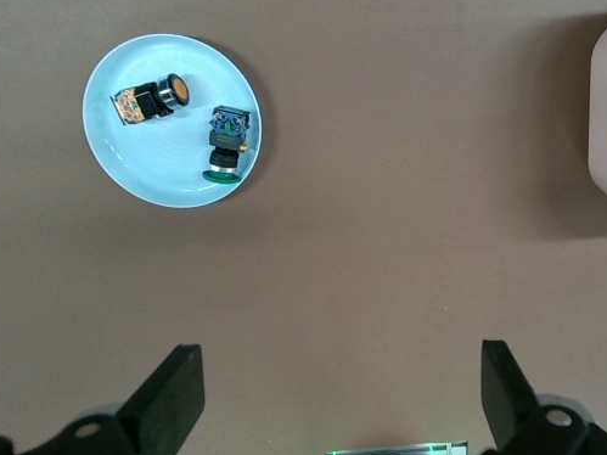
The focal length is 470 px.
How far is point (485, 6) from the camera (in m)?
0.48
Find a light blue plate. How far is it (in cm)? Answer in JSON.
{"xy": [156, 158], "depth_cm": 52.0}
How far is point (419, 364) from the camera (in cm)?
60.1
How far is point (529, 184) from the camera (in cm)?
53.9
